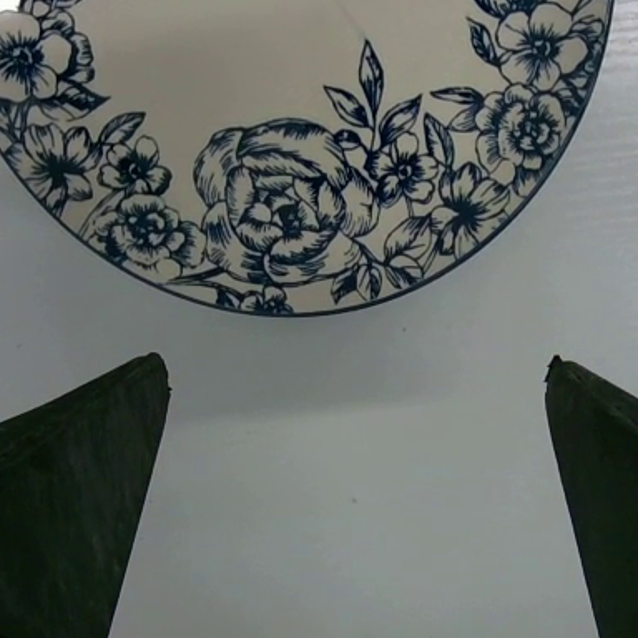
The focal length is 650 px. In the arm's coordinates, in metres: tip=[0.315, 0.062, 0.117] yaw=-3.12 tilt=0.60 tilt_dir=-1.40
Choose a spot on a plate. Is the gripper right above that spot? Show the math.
Plate: at (281, 102)
Where the gripper would land: (390, 275)
Gap right in the image ~ -0.039 m
Gap up in the image ~ 0.061 m
Image right, in the arm's axes = (cos(yaw), sin(yaw)) = (cos(-3.12), sin(-3.12)) = (-1.000, -0.022)
Image up, in the arm's axes = (-sin(yaw), cos(yaw)) = (0.022, -1.000)
Move = gap right * image right + gap up * image up = -0.039 * (-1.000, -0.022) + 0.061 * (0.022, -1.000) = (0.040, -0.060) m
New position = tip + move = (0.315, 0.062) + (0.040, -0.060) = (0.355, 0.002) m
Distance to move = sqrt(0.040**2 + (-0.060)**2) = 0.072 m
Lined up (within 0.02 m)? 0.072 >= 0.02, so no
